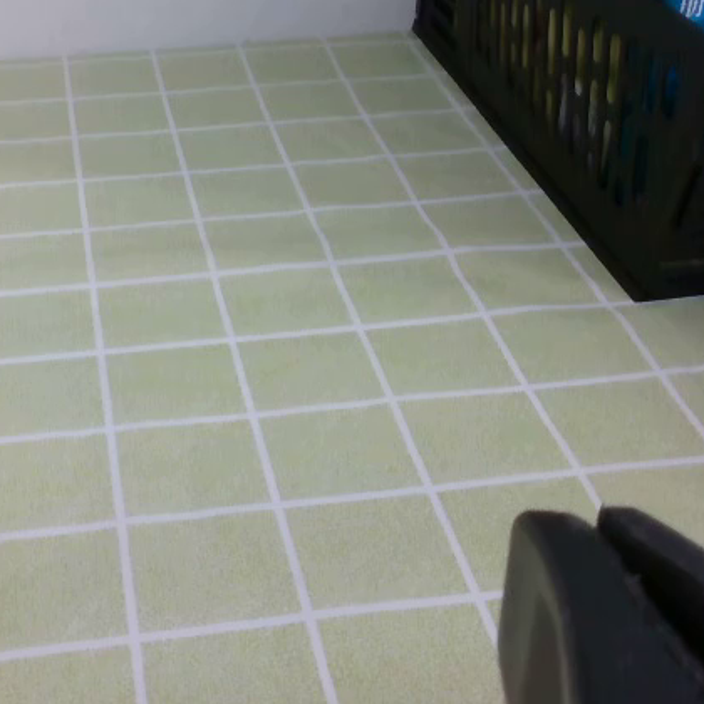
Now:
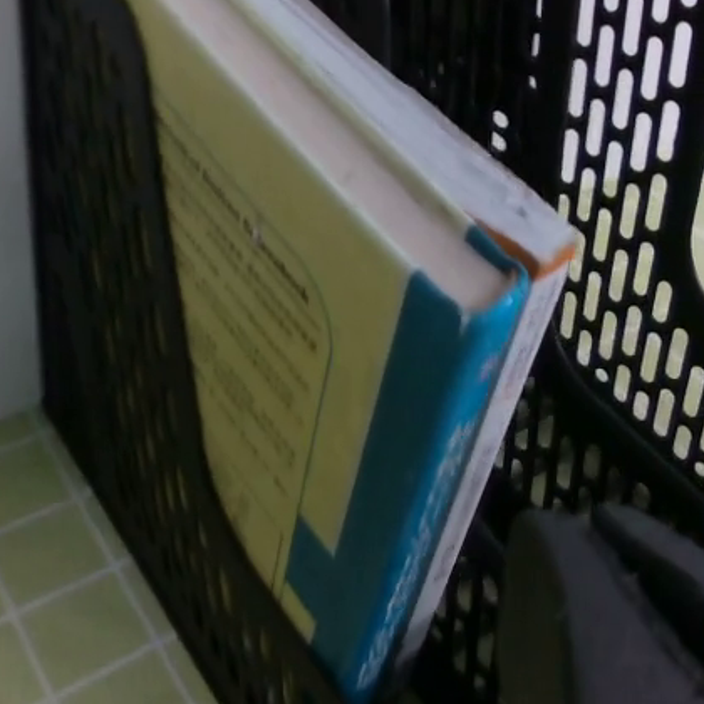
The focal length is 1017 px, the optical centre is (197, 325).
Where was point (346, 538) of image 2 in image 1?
out of view
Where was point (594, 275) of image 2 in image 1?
out of view
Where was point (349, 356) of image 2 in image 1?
out of view
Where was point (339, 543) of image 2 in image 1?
out of view
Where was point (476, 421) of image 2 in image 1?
out of view
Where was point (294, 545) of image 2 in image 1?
out of view
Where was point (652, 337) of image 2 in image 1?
out of view
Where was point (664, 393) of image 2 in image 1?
out of view
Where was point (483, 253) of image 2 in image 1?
out of view
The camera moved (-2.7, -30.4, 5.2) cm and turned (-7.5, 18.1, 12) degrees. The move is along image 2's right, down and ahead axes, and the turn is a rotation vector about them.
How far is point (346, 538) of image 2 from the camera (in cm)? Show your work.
In image 1: out of view, so can't triangulate
Depth by eye: about 28.2 cm
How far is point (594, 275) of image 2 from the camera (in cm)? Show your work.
In image 1: out of view, so can't triangulate
Depth by eye: about 51.0 cm
